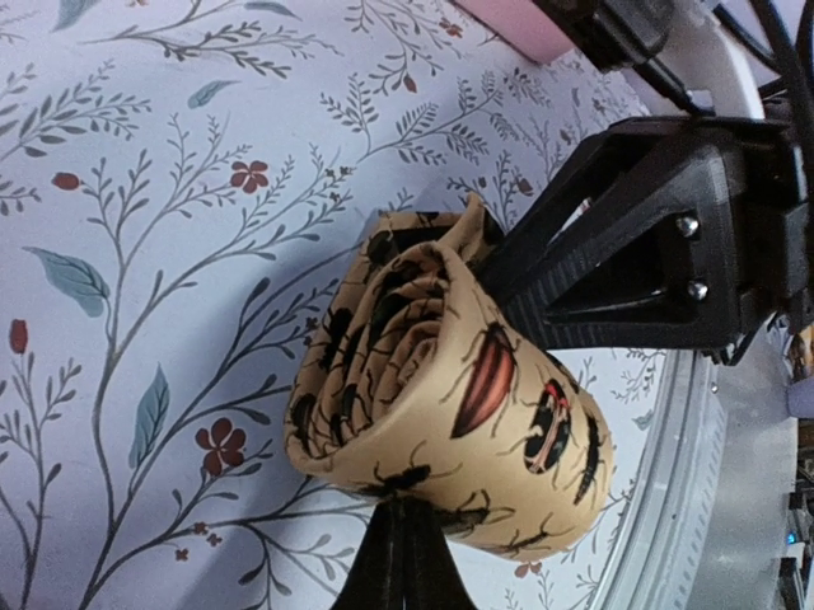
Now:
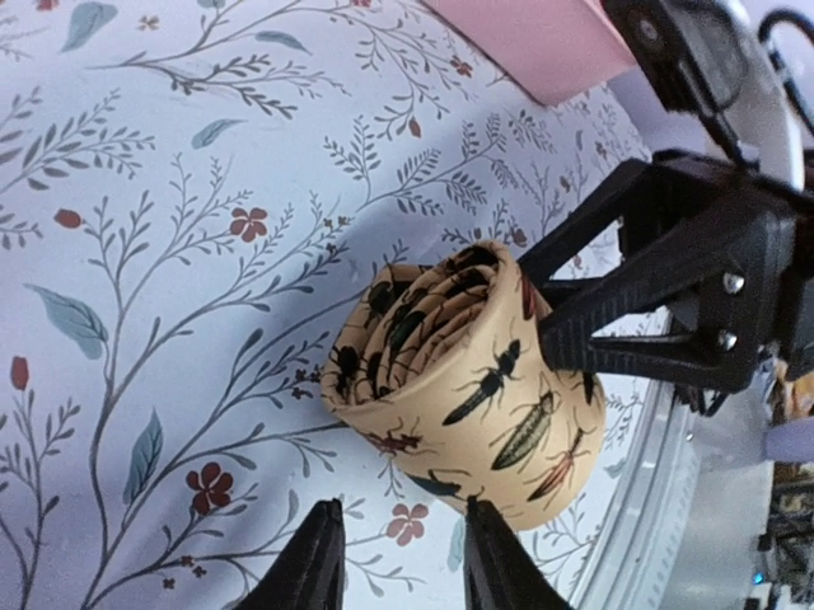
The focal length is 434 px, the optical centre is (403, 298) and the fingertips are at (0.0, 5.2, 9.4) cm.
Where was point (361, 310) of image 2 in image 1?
[360, 264]
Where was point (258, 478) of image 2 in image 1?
[273, 433]
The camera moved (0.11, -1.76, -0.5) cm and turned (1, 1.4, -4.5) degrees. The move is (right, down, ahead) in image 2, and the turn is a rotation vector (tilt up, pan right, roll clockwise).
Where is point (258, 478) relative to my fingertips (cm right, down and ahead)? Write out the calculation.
Same point in image 1: (273, 433)
Lens distortion: too large to triangulate
Estimated depth ~ 12.3 cm
Right of the camera ~ -4.5 cm
Down from the camera ~ 5.6 cm
Offset = (right, down, depth) - fingertips = (-4.5, 5.6, 12.3) - (0.0, 5.2, 9.4) = (-4.5, 0.4, 2.9) cm
If I closed now, would that point be between the fingertips? no
